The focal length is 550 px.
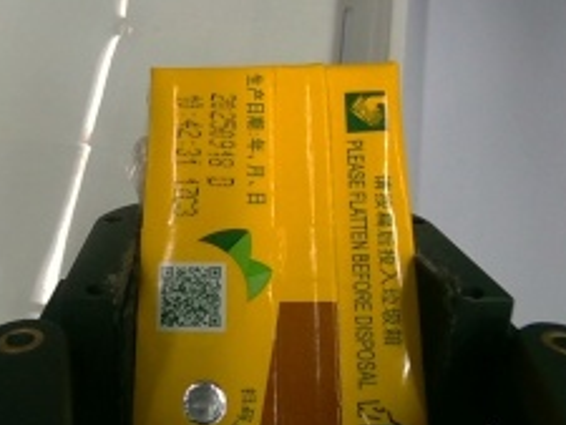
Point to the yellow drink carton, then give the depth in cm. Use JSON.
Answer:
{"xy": [280, 277], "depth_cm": 8.4}

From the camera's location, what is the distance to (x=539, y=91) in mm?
214

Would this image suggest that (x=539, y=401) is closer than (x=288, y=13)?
Yes

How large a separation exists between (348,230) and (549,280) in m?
0.138

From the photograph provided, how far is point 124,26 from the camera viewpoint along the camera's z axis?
0.704ft

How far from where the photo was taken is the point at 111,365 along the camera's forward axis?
7.1 cm

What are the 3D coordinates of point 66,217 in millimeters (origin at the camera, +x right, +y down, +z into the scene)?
(-80, 2, 194)

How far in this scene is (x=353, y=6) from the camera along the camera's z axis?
0.215m

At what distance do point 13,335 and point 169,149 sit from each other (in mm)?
38

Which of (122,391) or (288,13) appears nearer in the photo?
(122,391)

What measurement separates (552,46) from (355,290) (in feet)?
0.583

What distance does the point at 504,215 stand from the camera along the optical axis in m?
0.203

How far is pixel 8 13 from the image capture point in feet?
0.701

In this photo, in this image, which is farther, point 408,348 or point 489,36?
point 489,36

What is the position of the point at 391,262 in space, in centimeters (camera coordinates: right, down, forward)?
(1.6, 0.8, 8.6)

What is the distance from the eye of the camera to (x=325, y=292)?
0.276 feet

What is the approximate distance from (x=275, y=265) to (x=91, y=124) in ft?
0.479

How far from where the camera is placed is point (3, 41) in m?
0.211
